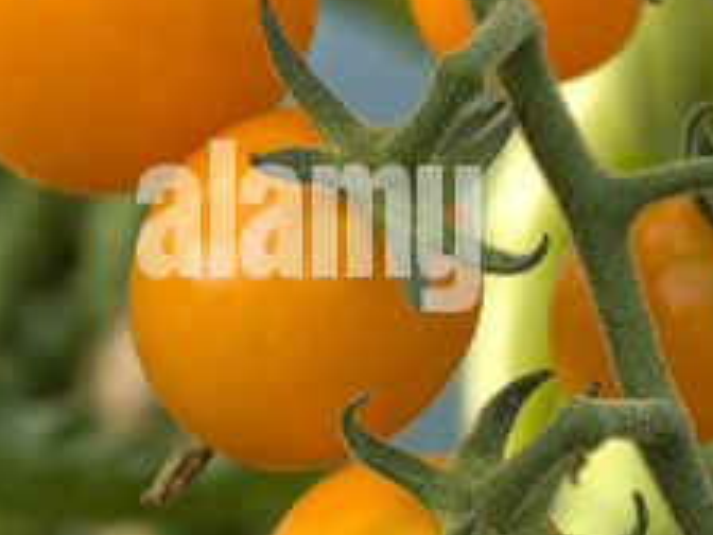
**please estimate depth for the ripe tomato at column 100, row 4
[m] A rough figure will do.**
About 0.22 m

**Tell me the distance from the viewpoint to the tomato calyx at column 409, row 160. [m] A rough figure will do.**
About 0.21 m

